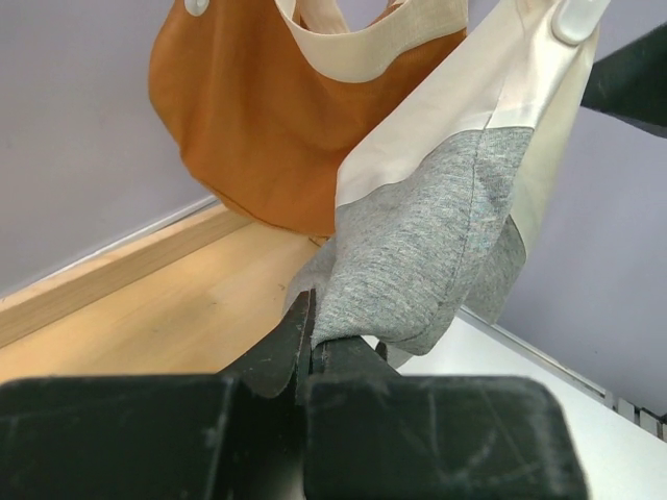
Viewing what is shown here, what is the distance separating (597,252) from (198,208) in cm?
54.9

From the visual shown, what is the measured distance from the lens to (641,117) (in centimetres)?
19.7

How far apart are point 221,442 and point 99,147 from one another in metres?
0.492

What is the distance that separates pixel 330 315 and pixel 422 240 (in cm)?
3.7

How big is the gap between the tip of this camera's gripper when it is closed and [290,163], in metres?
0.186

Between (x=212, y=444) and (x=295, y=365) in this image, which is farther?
(x=295, y=365)

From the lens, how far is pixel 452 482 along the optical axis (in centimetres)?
2.9

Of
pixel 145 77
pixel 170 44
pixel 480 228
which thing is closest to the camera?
pixel 480 228

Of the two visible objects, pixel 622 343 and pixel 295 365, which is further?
pixel 622 343

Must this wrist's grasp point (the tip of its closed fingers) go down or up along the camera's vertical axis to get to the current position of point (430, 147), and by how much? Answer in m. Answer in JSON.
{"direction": "up", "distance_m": 0.057}

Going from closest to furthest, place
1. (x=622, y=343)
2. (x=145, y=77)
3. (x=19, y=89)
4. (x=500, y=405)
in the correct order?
(x=500, y=405)
(x=19, y=89)
(x=145, y=77)
(x=622, y=343)

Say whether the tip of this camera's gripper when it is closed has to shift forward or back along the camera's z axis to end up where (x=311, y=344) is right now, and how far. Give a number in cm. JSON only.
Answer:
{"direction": "back", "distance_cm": 5.4}

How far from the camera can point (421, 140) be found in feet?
0.517

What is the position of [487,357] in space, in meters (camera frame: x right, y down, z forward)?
(0.199, 0.135, 0.537)

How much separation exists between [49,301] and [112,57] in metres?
0.250

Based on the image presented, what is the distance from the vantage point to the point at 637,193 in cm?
45.8

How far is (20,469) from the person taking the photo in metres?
0.030

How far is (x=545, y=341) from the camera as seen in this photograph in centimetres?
60.2

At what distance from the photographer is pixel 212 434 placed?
0.033m

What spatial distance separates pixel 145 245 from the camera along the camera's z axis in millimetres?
467

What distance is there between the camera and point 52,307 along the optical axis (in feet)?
1.332

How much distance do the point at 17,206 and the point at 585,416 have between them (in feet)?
2.239

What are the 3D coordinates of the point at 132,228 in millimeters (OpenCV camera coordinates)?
(-270, -36, 538)

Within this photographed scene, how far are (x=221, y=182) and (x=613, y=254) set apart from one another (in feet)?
1.556

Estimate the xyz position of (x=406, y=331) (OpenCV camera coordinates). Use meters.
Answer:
(0.019, 0.021, 0.112)

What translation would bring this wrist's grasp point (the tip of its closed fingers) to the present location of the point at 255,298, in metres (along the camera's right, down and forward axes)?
(-0.094, 0.037, 0.358)

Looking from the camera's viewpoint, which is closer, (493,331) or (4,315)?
(4,315)
